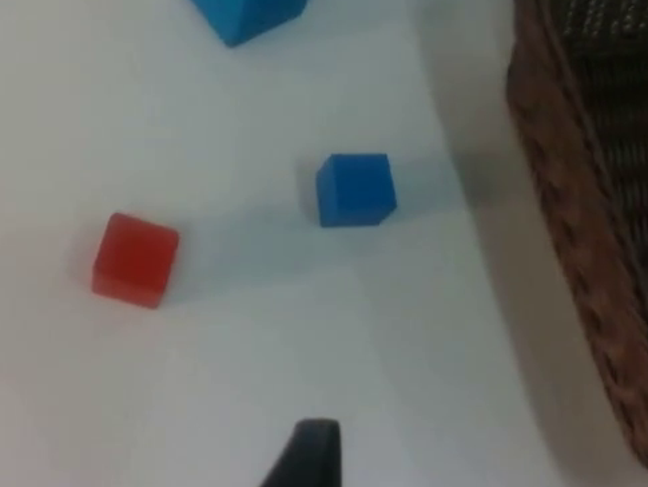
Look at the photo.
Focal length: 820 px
How far is pixel <146, 127> away from pixel <548, 356> (centimeters)? Round it.
22
How far is pixel <597, 123> away from pixel <366, 158> (centimeters)? Round it.
15
How far is pixel <68, 87> away from pixel <314, 126> (centimeters)? Round it.
12
Estimate how far from the lens pixel <629, 352> is. Answer in centimeters. Round it.
36
What distance is pixel <314, 126> from the camera at (centimeters)? Round it.
41
